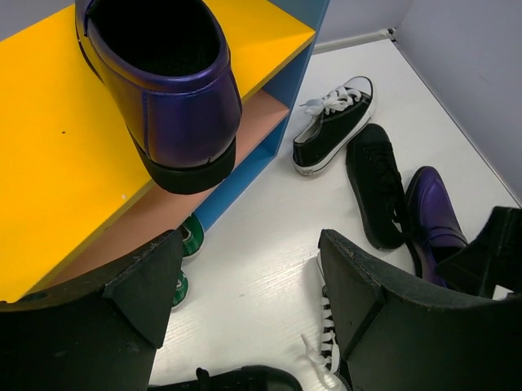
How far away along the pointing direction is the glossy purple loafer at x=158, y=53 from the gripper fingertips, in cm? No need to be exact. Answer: About 18 cm, forward only.
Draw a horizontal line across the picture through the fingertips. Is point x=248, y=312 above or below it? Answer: Point x=248, y=312 appears below the fingertips in the picture.
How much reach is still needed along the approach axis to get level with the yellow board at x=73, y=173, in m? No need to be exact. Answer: I'd say 0.09 m.
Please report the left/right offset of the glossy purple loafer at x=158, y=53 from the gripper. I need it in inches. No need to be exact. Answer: 3 in to the left to line up with the glossy purple loafer at x=158, y=53.
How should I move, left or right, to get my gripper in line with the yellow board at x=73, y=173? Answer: Left, judging by the image.
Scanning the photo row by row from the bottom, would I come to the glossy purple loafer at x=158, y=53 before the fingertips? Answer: No.
